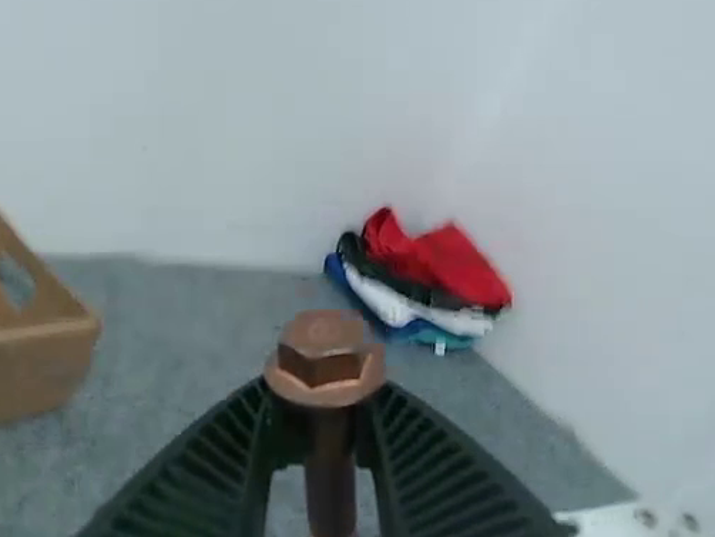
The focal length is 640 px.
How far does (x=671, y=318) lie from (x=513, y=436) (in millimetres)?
204

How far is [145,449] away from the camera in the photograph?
0.402 meters

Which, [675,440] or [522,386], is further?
[522,386]

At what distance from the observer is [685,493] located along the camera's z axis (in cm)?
65.2

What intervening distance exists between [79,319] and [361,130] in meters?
0.422

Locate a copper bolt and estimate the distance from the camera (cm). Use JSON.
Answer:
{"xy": [324, 368], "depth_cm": 11.5}

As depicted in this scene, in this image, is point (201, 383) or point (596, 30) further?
point (596, 30)

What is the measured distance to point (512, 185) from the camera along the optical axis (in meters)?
0.795

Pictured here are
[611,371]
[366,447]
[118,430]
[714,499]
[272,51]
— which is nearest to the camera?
[366,447]

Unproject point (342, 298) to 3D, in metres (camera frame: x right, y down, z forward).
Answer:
(-0.018, 0.035, 0.757)

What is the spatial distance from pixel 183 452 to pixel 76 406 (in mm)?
345

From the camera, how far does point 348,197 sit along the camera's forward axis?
75.9 centimetres

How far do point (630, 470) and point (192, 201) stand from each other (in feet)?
1.762

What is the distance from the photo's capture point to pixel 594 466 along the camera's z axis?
2.237 feet

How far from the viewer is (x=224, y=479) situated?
0.096 meters

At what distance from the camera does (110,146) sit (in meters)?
0.538

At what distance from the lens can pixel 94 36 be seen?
48.5 cm

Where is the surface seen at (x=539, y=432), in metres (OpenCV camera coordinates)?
(0.197, 0.177, 0.694)
